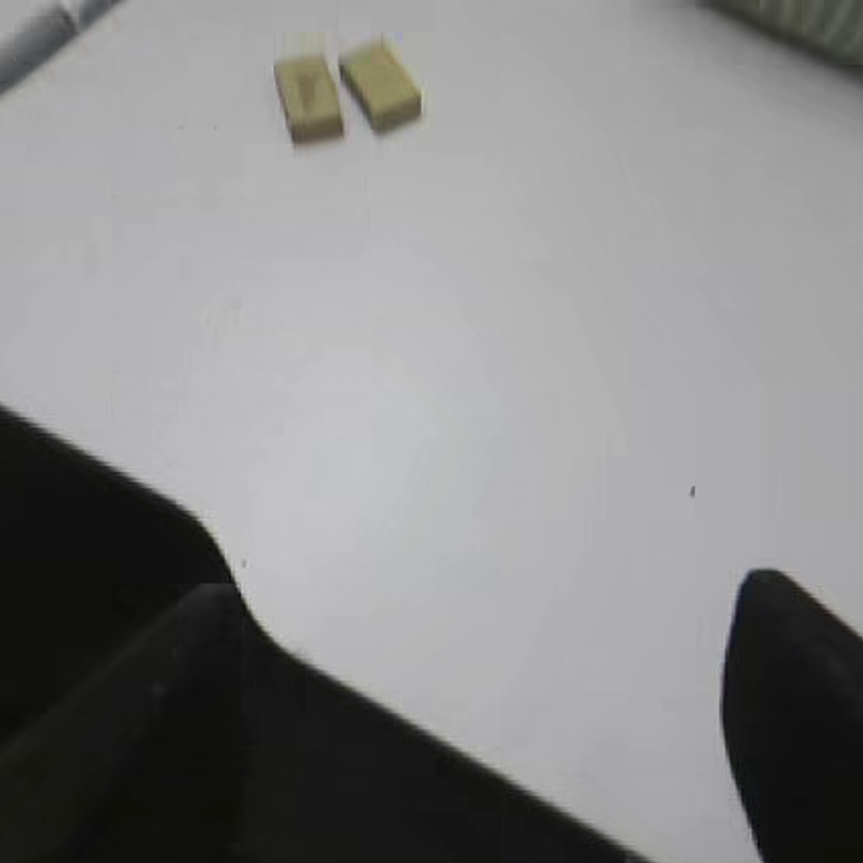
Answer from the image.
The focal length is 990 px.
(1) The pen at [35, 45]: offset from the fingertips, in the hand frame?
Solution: 177 mm to the left / 54 mm up / 337 mm forward
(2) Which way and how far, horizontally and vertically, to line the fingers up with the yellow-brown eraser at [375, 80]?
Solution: 42 mm to the left / 42 mm up
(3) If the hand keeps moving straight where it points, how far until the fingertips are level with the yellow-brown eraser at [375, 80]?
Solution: Approx. 333 mm
